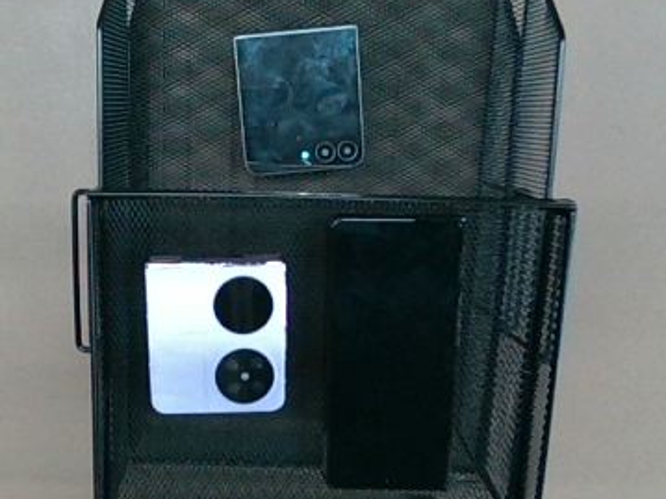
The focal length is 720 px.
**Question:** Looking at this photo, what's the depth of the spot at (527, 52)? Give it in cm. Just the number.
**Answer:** 43.8

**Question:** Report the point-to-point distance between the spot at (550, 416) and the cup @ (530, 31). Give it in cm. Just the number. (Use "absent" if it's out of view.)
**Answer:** absent

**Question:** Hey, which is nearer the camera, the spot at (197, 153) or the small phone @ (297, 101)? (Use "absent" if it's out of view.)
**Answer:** small phone @ (297, 101)

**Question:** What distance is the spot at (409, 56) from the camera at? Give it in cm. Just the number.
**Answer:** 50.3

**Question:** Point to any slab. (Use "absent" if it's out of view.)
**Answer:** (394, 351)

